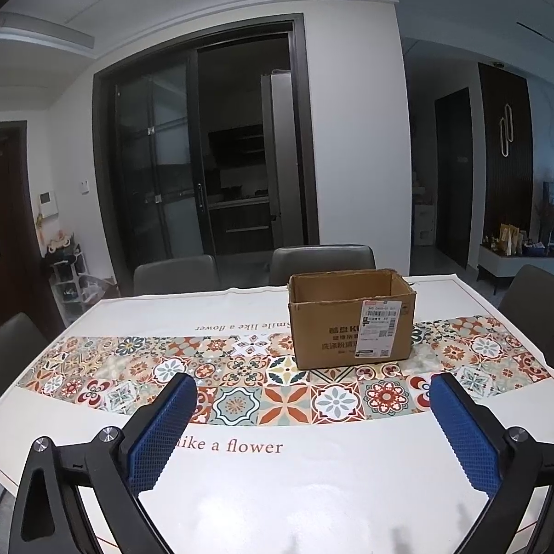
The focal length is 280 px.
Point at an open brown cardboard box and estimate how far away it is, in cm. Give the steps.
Location: (351, 320)
Edge pixels: (290, 323), (414, 312)
Size in pixels = sqrt((414 - 290)**2 + (323 - 312)**2) = 124 px
Actual size ~ 23.4 cm
Distance = focal length * actual size / size in pixels = 280 * 23.4 / 124 = 52.8 cm
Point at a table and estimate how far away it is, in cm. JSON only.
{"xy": [271, 488], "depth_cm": 32.4}
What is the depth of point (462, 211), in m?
2.888
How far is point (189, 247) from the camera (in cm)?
187.5
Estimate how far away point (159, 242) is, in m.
1.840
